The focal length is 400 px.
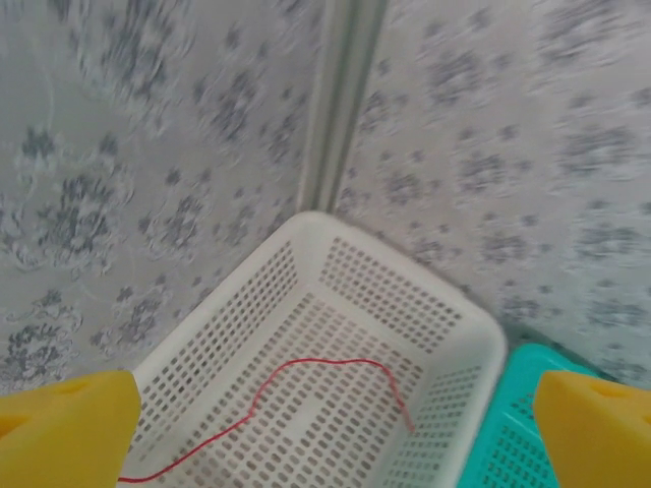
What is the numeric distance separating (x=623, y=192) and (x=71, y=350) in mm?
397

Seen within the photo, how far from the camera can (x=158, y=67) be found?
0.616 ft

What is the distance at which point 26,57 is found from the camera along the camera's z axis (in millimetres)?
137

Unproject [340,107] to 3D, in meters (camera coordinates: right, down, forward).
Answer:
(0.009, -0.125, 0.362)

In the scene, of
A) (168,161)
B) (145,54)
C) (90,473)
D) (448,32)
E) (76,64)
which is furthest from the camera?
(448,32)

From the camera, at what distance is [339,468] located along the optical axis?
40.2cm

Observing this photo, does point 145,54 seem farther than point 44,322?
No

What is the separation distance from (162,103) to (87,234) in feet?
0.257

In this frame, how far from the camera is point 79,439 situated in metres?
0.075

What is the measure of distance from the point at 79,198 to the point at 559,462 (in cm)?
21.1

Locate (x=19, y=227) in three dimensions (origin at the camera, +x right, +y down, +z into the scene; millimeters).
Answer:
(-134, -8, 171)

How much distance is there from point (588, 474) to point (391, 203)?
0.372m

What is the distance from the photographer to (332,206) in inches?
18.75

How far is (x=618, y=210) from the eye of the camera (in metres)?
0.305

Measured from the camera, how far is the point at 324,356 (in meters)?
0.466

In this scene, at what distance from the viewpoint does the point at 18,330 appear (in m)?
0.202

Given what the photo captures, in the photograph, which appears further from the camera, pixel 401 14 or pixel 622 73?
pixel 401 14
